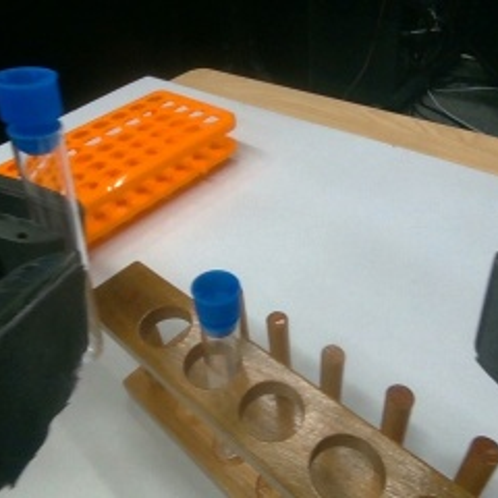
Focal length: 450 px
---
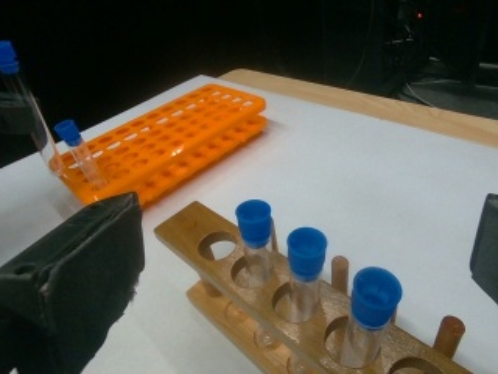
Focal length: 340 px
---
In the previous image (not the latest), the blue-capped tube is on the left.
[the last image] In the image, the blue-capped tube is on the right.
